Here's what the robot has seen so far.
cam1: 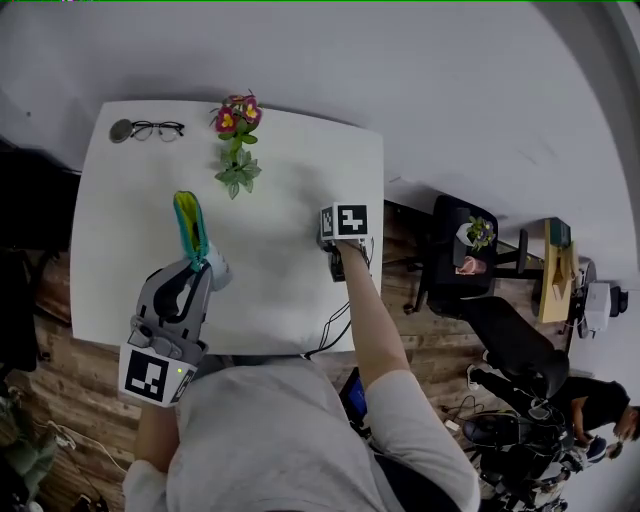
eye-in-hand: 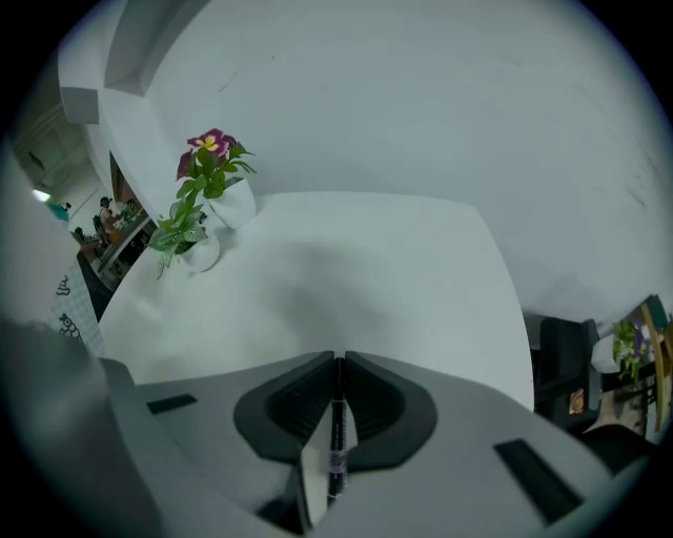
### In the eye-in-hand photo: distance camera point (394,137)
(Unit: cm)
22 centimetres

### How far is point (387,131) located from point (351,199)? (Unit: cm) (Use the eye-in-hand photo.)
14 centimetres

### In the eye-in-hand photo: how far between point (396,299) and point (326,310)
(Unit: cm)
7 centimetres

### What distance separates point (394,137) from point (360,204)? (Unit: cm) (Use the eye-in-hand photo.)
15 centimetres

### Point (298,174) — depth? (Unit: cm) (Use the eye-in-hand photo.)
31 centimetres

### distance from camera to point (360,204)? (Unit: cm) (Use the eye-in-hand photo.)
25 centimetres

